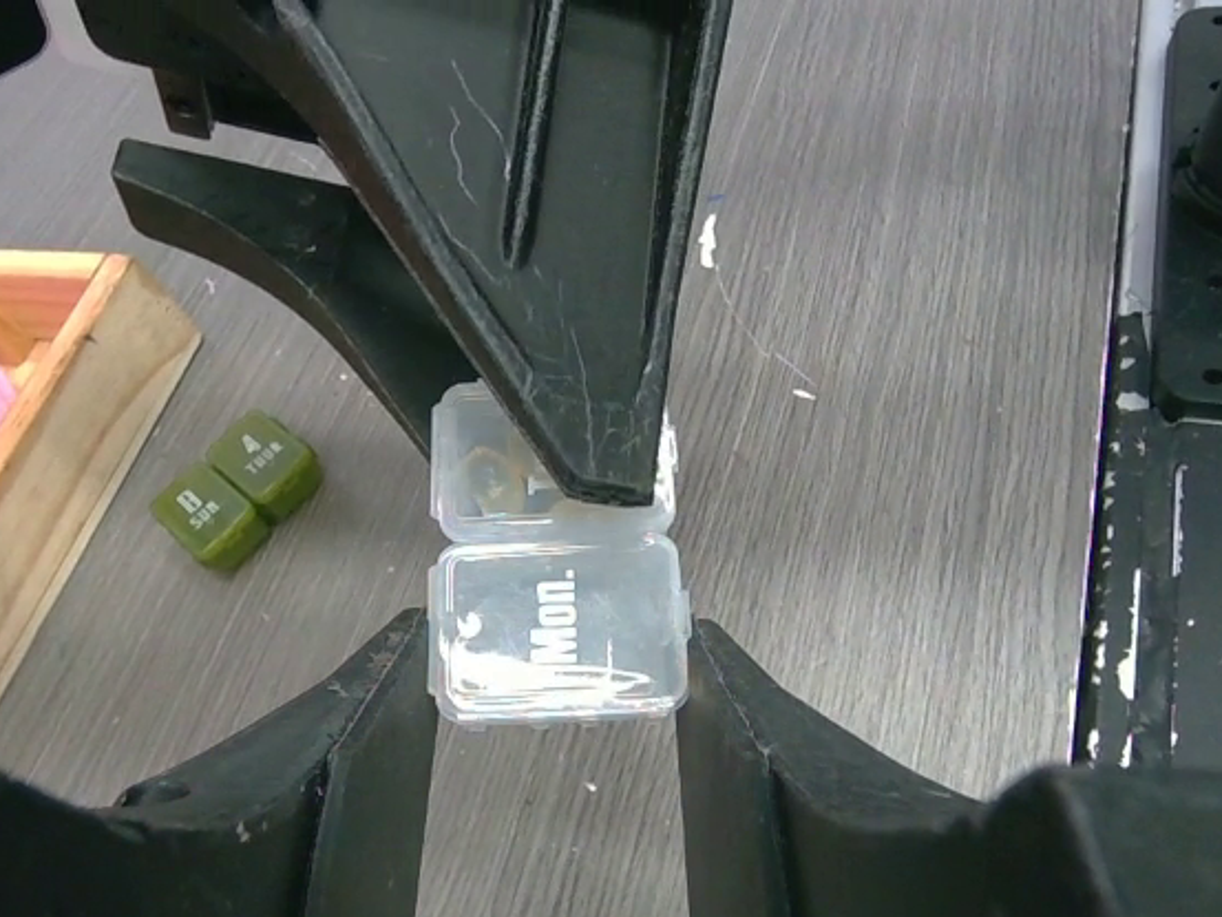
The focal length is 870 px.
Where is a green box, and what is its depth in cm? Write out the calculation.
Pixel: (230, 498)
Edge pixels: (172, 481), (247, 556)
Size in the image = sqrt((247 - 172)^2 + (556 - 481)^2) = 106 px
Physical size ≈ 4.3 cm
Depth = focal length * physical size / size in the image = 870 * 4.3 / 106 = 35.3 cm
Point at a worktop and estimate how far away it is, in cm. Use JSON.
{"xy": [918, 443], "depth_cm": 29.4}
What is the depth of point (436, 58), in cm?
11.5
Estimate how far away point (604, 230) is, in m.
0.119
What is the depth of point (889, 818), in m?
0.061
